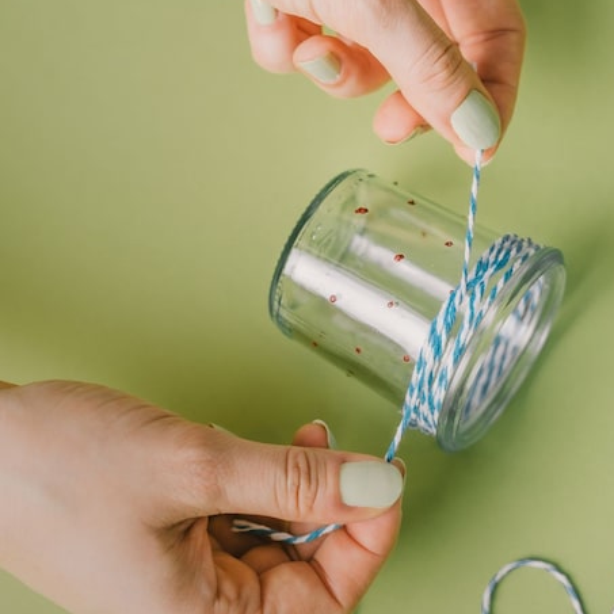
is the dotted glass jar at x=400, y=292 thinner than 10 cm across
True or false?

true

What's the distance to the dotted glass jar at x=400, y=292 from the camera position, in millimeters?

501

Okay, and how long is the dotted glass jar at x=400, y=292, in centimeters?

8.2

